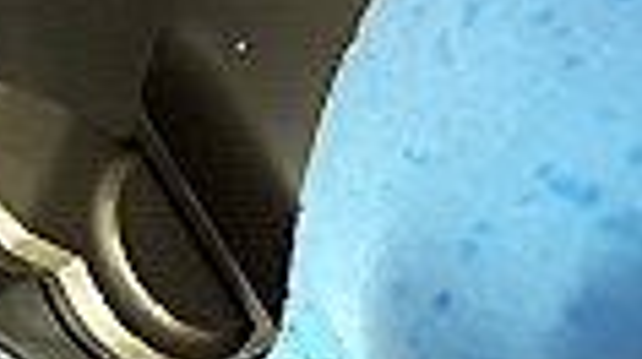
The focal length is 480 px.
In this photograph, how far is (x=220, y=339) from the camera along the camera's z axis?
9.27 inches

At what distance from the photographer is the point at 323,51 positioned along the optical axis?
251 mm

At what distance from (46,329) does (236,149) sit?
123mm

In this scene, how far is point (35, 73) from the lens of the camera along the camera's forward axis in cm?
36.8

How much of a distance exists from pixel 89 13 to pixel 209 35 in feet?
0.39

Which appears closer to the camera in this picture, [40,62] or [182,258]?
[182,258]

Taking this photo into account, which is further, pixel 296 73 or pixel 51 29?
pixel 51 29

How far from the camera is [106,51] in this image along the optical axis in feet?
1.11

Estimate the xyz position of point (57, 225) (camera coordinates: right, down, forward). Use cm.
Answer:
(-10.8, 1.9, 20.3)

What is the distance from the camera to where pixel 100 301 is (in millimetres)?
206

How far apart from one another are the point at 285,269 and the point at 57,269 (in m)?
0.11

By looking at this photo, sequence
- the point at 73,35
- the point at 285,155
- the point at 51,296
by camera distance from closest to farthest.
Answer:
1. the point at 51,296
2. the point at 285,155
3. the point at 73,35

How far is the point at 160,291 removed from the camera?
0.22 meters

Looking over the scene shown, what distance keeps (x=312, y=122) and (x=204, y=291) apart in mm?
105

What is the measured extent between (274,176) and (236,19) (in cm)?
8.8

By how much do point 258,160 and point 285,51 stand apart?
6.1cm

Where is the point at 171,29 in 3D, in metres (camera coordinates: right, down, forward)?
(-0.085, -0.085, 0.283)

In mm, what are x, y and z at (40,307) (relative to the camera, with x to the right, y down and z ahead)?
(-124, 57, 217)

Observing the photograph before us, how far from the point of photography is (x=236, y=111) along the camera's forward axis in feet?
0.88

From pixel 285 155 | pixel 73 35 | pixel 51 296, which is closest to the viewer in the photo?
pixel 51 296

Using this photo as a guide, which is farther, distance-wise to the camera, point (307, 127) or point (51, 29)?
point (51, 29)

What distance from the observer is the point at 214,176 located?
10.03 inches

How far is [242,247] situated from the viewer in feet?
0.83
